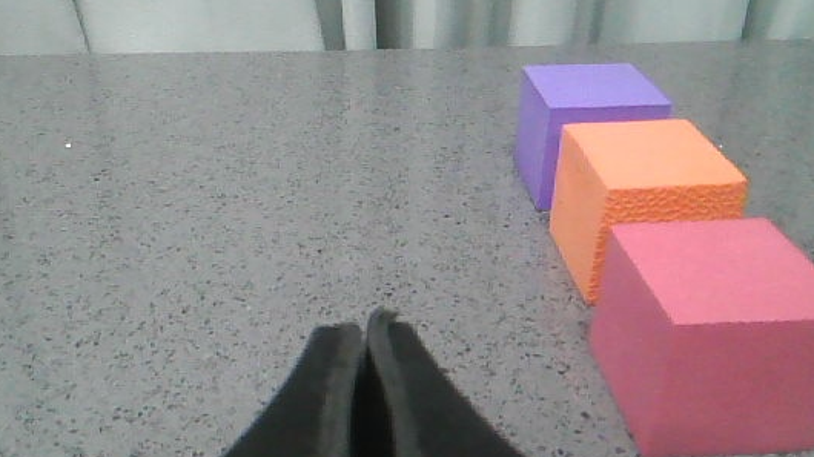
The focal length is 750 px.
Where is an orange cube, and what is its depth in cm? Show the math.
Location: (630, 170)
Opposite edges: (551, 230), (706, 139)
Size in pixels = sqrt((706 - 551)**2 + (230 - 139)**2) = 180 px
Real size ~ 8.0 cm
Depth = focal length * real size / size in pixels = 750 * 8.0 / 180 = 33.3 cm
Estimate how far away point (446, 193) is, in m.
0.42
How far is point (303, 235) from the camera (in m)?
0.38
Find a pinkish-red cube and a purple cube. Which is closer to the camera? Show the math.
Pinkish-red cube: pixel (722, 332), depth ~ 22.8 cm
Purple cube: pixel (559, 94), depth ~ 38.7 cm
Depths: 22.8 < 38.7
Answer: pinkish-red cube
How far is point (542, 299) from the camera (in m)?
0.33
